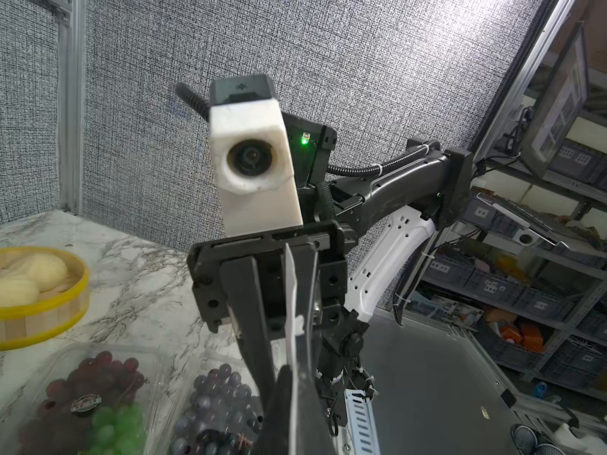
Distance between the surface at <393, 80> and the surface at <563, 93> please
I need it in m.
0.318 m

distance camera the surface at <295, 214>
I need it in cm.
14.4 cm

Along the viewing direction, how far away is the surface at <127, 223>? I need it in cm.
71.5 cm

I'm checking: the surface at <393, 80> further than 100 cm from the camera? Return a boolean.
False

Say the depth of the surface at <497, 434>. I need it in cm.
52.3 cm

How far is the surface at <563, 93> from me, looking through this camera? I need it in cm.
53.2 cm

